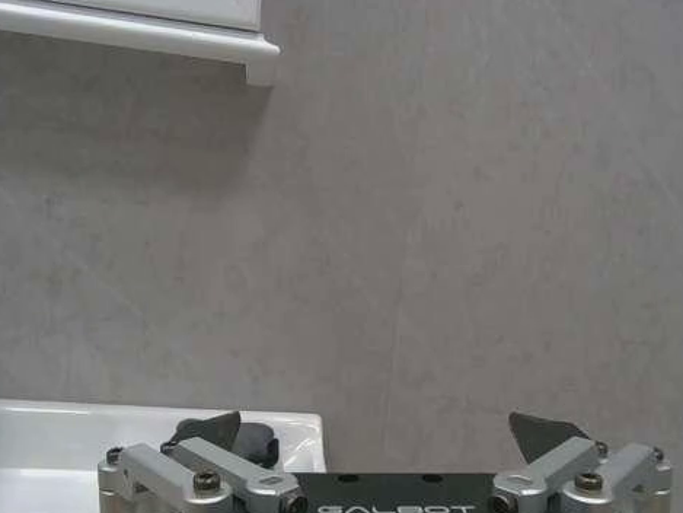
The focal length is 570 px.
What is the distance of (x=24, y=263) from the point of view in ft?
1.959

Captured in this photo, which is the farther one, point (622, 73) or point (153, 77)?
point (622, 73)

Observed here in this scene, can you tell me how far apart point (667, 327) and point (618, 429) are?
0.146 m

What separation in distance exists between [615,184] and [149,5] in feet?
1.774

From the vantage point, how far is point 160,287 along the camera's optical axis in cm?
62.0

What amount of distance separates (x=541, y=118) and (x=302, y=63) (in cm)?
28.0

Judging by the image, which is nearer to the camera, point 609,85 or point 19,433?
point 19,433

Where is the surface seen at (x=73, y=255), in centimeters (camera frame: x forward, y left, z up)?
(60.4, 28.5, 0.0)

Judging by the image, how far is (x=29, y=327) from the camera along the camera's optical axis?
23.77 inches

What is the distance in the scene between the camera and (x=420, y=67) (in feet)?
2.093

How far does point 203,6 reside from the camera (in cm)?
49.9

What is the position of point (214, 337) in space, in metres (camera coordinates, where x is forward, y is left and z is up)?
(0.634, 0.143, -0.092)

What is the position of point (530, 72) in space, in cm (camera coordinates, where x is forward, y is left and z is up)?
(65.4, -21.5, 20.9)

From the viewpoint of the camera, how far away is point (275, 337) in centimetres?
64.4

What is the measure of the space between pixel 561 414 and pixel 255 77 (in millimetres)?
543

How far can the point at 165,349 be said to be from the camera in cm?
62.7

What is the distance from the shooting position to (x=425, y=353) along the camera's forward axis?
0.671 metres

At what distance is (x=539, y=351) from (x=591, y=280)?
0.355 ft

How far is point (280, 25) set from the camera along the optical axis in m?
0.614

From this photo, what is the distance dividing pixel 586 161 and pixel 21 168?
625mm

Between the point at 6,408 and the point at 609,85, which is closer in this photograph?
the point at 6,408
